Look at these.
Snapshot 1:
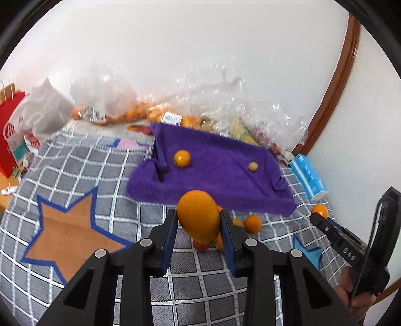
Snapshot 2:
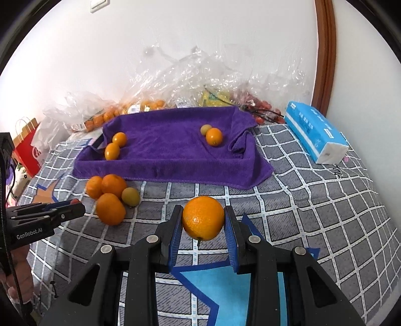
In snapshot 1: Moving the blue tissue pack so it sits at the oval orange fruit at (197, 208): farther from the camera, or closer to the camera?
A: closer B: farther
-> A
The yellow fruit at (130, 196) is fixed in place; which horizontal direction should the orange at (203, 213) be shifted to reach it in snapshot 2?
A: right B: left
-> B
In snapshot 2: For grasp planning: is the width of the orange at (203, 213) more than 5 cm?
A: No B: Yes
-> A
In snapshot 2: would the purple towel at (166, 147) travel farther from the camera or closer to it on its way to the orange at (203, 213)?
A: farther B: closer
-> B
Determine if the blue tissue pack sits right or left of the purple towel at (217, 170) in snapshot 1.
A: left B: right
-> B
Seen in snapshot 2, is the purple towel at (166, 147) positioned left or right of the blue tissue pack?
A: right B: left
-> B
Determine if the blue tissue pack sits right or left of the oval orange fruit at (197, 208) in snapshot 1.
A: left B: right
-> B
